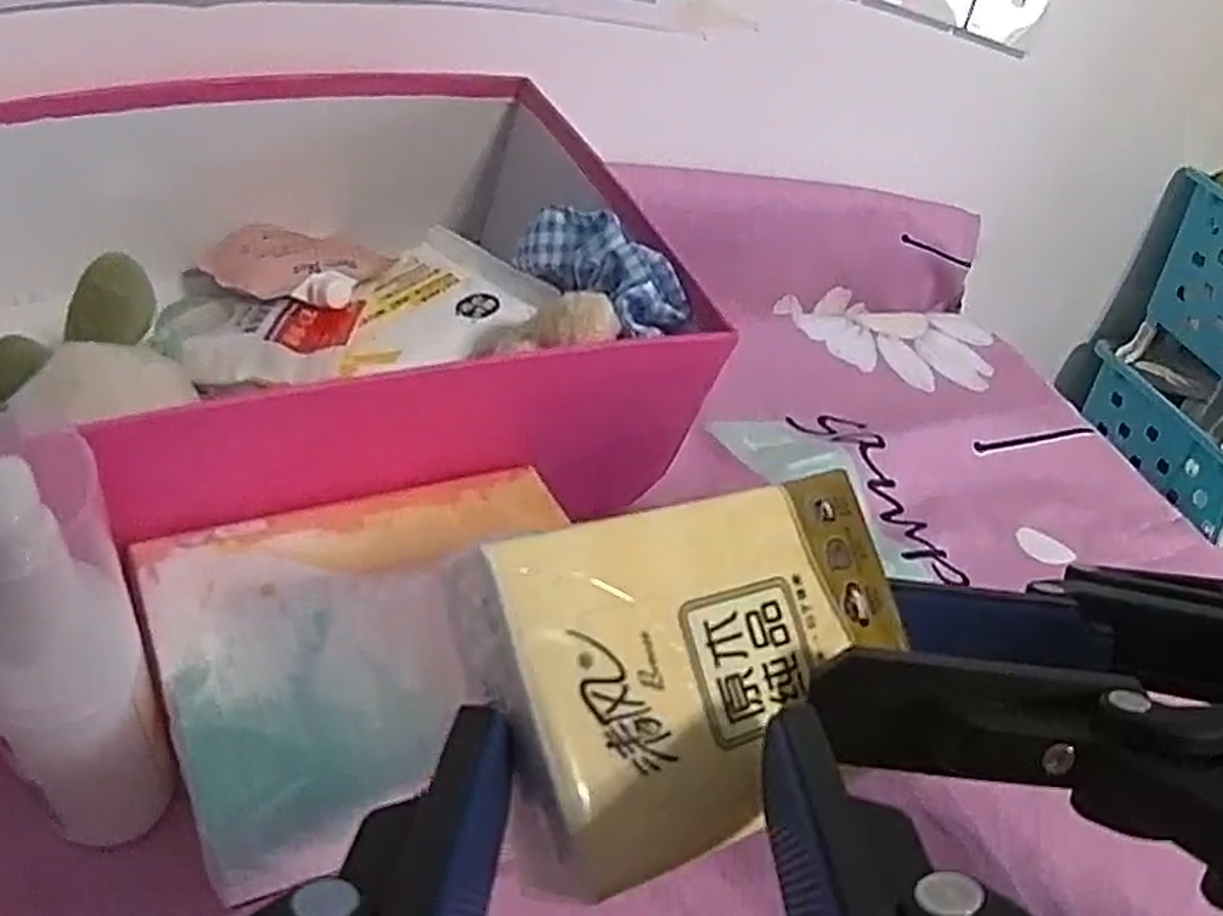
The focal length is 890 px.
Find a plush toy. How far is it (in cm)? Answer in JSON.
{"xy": [96, 359], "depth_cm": 21.8}
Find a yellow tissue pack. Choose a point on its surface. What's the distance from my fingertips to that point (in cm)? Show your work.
Where the fingertips would meet: pixel (635, 745), depth: about 13.1 cm
Yellow tissue pack: pixel (655, 674), depth: about 12.3 cm
Forward = object depth - fingertip depth = 12.3 - 13.1 = -0.8 cm
Right of the fingertips: about 0.3 cm
Down from the fingertips: about -1.2 cm
Distance = sqrt(forward^2 + right^2 + down^2) = sqrt((-0.8)^2 + 0.3^2 + (-1.2)^2) = 1.5 cm
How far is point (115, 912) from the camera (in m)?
0.18
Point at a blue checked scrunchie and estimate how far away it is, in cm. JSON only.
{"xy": [612, 258], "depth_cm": 29.0}
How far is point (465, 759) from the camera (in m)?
0.11
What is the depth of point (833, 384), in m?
0.46
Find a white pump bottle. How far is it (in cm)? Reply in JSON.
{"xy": [25, 645], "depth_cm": 13.8}
